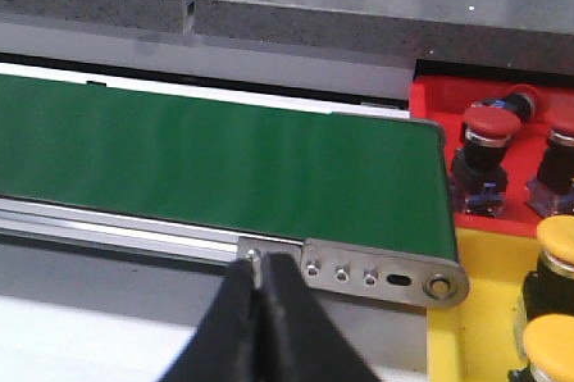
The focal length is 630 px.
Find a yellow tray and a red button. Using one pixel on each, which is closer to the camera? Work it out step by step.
Yellow tray: pixel (472, 353), depth ≈ 34.6 cm
Red button: pixel (488, 122), depth ≈ 42.4 cm
Comparison: 34.6 < 42.4
Closer: yellow tray
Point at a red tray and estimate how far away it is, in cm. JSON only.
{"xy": [441, 98], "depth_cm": 60.8}
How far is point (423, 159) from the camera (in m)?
0.396
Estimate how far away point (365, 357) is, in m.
0.342
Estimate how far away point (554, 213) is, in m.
0.447
